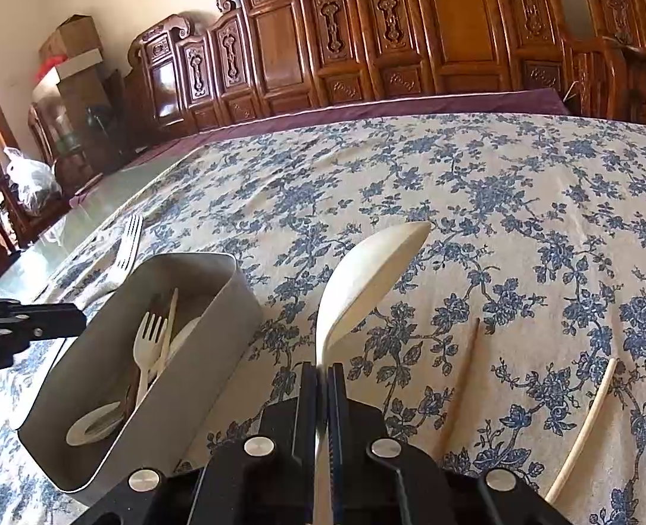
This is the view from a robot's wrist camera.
Input: Of the surface at (459, 216) and the surface at (241, 370), which one is farther from the camera?
Output: the surface at (459, 216)
Input: Of the surface at (443, 288) and the surface at (253, 22), which one is farther from the camera?
Output: the surface at (253, 22)
Input: Of the surface at (587, 201) and the surface at (125, 471), which one is farther from the camera?
Output: the surface at (587, 201)
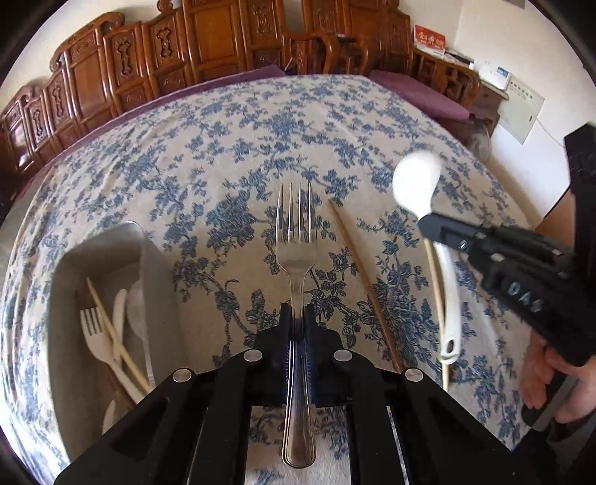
Input: Of the surface at (406, 203) and the surface at (201, 188), which one is farther from the camera?
Output: the surface at (201, 188)
Input: Of the surface at (427, 271) and the surface at (462, 118), which one is farther from the camera?
Output: the surface at (462, 118)
Input: Of the surface at (191, 91) and the surface at (271, 230), which one is farther from the camera?
Output: the surface at (191, 91)
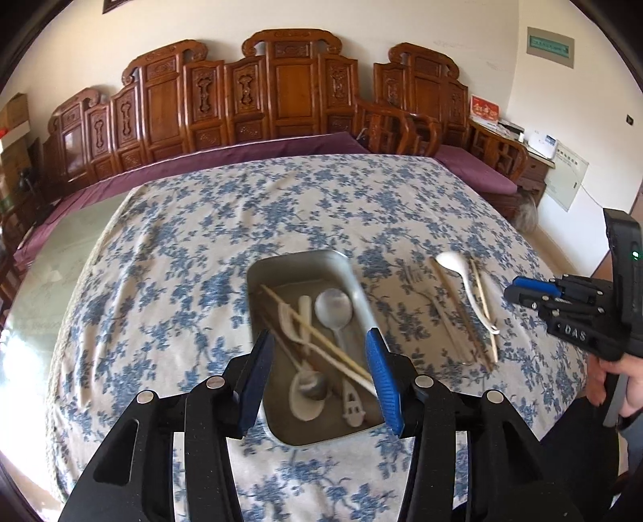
Input: Of the surface at (458, 204) and the surface at (350, 63), which one is farther from the camera?
Output: the surface at (350, 63)
Input: Of the surface at (144, 206) and the surface at (465, 85), which one is farther from the camera?
Output: the surface at (465, 85)
Input: Of the surface at (436, 133) and the surface at (345, 284), which one is farther from the camera?
Output: the surface at (436, 133)
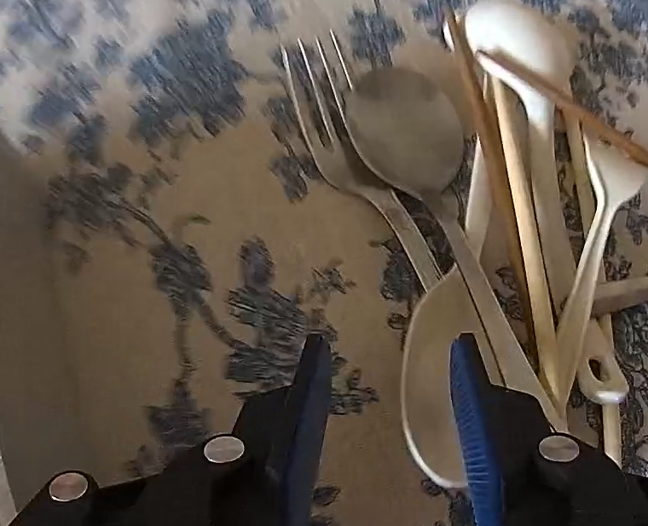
Input: Of the surface at (101, 360) and the surface at (318, 188), which one is farther from the camera?
Output: the surface at (318, 188)
Input: Of the surface at (428, 435) and the surface at (216, 410), which one is farther from the camera?
Output: the surface at (216, 410)
Input: Of the surface at (94, 451) and the surface at (581, 187), which one is farther from the camera?
Output: the surface at (581, 187)
